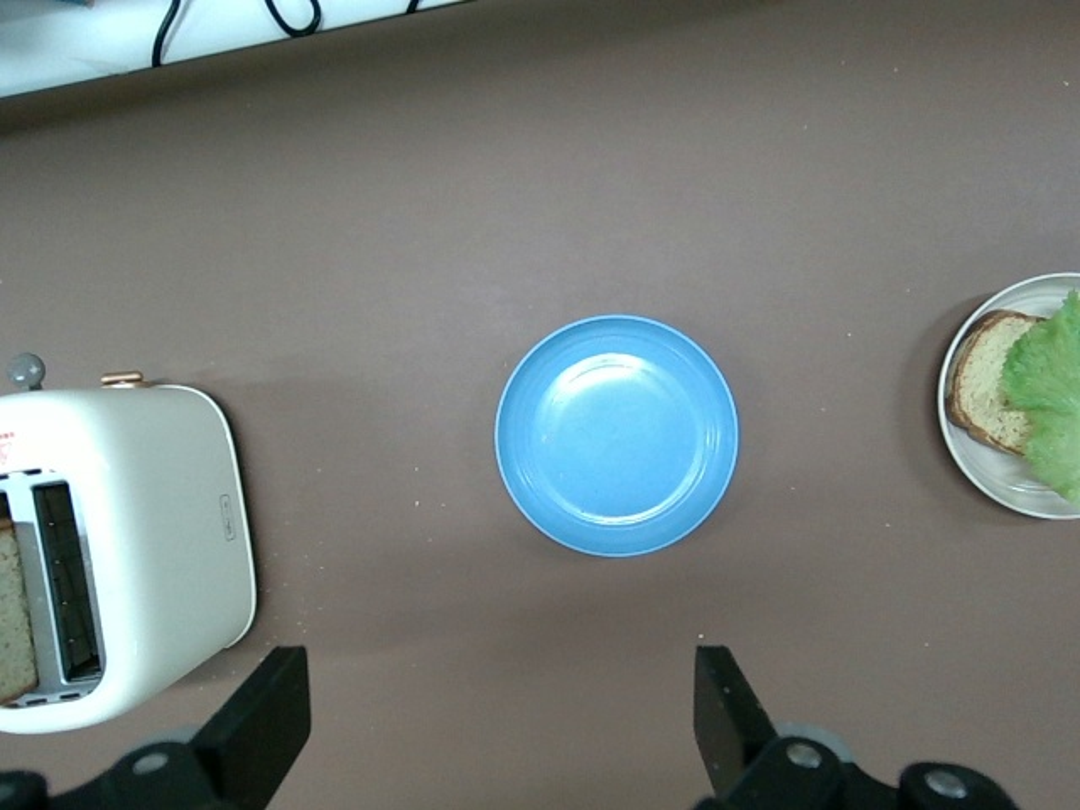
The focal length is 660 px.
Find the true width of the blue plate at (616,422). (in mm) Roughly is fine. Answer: Around 199mm across.
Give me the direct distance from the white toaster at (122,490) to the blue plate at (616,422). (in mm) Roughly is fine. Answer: About 361mm, straight-line.
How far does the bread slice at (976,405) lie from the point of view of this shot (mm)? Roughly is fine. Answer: Somewhere near 526mm.
